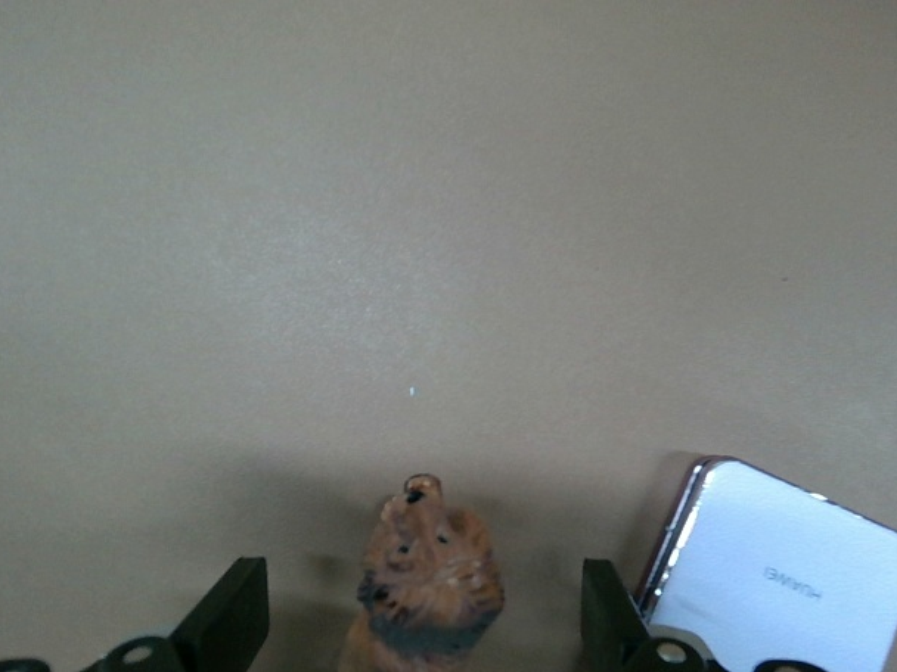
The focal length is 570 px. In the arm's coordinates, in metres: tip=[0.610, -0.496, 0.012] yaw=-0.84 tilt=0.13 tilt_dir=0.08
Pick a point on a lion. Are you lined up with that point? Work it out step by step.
Lion: pixel (422, 597)
Where the gripper would land: (426, 575)
Offset right in the image ≈ -0.001 m
Offset up in the image ≈ 0.011 m (as if seen from straight overhead; perspective puts the point's pixel below the landing spot)
Image right, in the arm's axes = (cos(yaw), sin(yaw)) = (cos(-0.84), sin(-0.84)) = (0.667, -0.745)
Image up, in the arm's axes = (-sin(yaw), cos(yaw)) = (0.745, 0.667)
Move = offset right × image right + offset up × image up = -0.001 × (0.667, -0.745) + 0.011 × (0.745, 0.667) = (0.008, 0.008) m
Goal = tip + move = (0.610, -0.496) + (0.008, 0.008) = (0.618, -0.488) m
Length of the move = √(0.008² + 0.008²) = 0.011 m
Lined up (within 0.02 m)? 0.011 < 0.02, so yes
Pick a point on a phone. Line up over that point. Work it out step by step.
Phone: pixel (782, 582)
Where the gripper would land: (426, 575)
Offset right in the image ≈ 0.115 m
Offset up in the image ≈ -0.011 m
Image right, in the arm's axes = (cos(yaw), sin(yaw)) = (cos(-0.84), sin(-0.84)) = (0.667, -0.745)
Image up, in the arm's axes = (-sin(yaw), cos(yaw)) = (0.745, 0.667)
Move = offset right × image right + offset up × image up = 0.115 × (0.667, -0.745) + (-0.011) × (0.745, 0.667) = (0.069, -0.093) m
Goal = tip + move = (0.610, -0.496) + (0.069, -0.093) = (0.679, -0.589) m
Length of the move = √(0.069² + (-0.093)²) = 0.116 m
Lined up before the move (within 0.02 m)? 0.116 ≥ 0.02, so no
